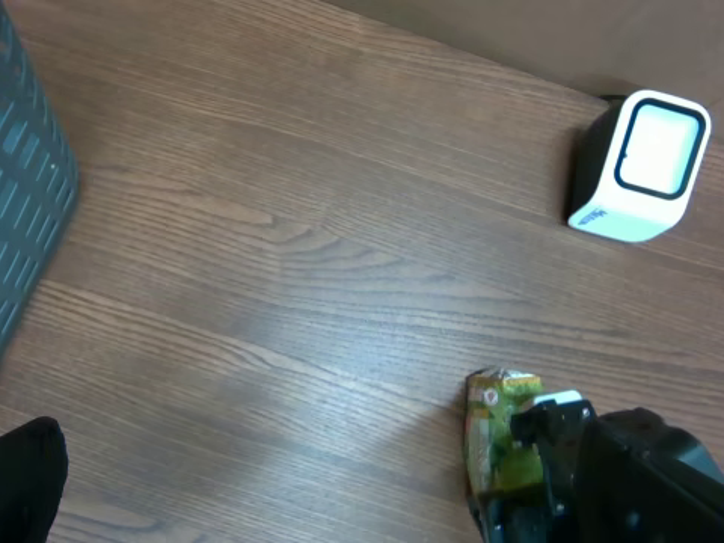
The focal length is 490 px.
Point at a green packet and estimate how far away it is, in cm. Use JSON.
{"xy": [503, 465], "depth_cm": 38.0}
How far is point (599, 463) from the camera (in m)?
0.086
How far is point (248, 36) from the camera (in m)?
0.512
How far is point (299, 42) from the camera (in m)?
0.518
